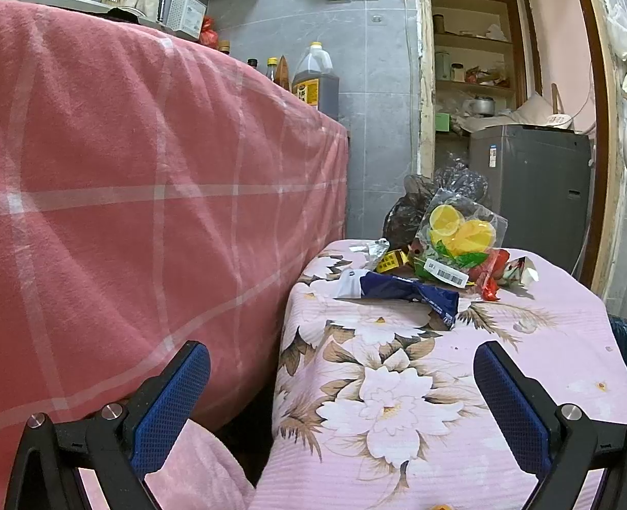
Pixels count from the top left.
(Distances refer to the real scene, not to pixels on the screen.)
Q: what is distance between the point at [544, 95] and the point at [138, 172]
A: 214.7 centimetres.
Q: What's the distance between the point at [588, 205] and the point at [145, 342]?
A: 158.7 centimetres.
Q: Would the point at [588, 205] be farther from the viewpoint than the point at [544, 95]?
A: No.
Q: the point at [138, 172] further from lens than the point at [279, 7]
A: No.
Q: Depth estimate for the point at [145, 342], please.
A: 17.6 centimetres.
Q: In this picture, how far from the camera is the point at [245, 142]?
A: 27.4 centimetres.
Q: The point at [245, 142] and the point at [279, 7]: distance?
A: 87.8 centimetres.
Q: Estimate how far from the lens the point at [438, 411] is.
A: 19.0 centimetres.
